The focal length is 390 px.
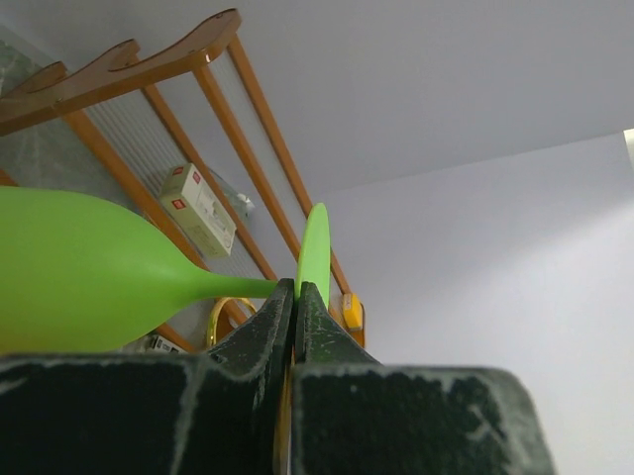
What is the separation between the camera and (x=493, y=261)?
0.85 m

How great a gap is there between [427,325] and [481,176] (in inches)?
14.33

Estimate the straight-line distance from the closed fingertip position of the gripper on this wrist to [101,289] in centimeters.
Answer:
7.9

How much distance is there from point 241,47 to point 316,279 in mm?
307

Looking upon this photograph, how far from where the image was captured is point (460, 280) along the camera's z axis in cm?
86.4

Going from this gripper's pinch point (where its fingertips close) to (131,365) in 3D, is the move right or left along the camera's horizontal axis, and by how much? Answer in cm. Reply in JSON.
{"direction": "left", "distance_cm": 1.7}

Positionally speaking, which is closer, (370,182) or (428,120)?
(428,120)

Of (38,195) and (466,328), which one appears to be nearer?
(38,195)

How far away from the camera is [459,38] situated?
562mm

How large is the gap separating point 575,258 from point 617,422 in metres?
0.32

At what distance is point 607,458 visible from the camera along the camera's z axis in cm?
74.4

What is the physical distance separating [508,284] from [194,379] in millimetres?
910

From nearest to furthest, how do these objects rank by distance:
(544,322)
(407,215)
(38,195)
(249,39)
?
(38,195) < (249,39) < (544,322) < (407,215)

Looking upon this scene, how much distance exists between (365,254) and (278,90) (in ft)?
1.48

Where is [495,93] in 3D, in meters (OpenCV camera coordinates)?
(0.320, -0.261, 0.685)

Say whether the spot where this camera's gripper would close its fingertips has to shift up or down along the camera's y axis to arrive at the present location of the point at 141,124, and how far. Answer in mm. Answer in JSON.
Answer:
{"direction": "up", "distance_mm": 151}

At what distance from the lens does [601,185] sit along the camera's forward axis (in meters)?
0.81

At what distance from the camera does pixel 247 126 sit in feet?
1.27

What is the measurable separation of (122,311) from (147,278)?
0.01 metres

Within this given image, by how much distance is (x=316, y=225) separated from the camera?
16.4cm

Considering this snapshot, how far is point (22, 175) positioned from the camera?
1.464 feet

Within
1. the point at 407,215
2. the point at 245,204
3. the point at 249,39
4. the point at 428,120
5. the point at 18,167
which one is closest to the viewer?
the point at 18,167

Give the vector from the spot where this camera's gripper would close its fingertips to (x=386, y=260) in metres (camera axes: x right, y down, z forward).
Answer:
(0.167, 0.030, 0.772)

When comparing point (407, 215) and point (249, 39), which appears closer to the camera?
point (249, 39)

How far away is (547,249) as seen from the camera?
2.707 feet

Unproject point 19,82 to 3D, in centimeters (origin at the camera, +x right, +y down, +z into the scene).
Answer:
(-36.0, -19.1, 46.5)

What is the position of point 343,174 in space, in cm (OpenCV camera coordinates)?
(6.5, -15.7, 92.9)
